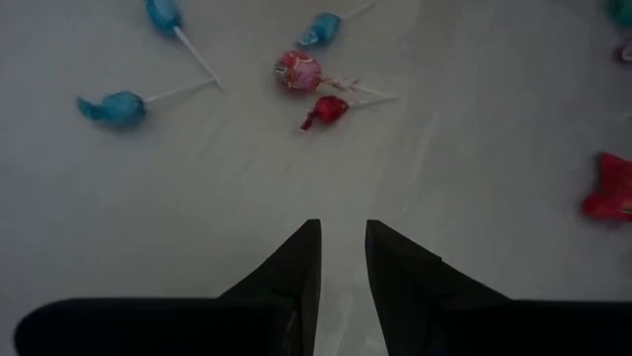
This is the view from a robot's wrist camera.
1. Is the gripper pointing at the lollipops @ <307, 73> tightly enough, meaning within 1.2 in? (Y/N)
N
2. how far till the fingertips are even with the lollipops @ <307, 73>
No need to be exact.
14 cm
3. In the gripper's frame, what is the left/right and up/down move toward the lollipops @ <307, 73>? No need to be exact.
2 cm left, 5 cm up
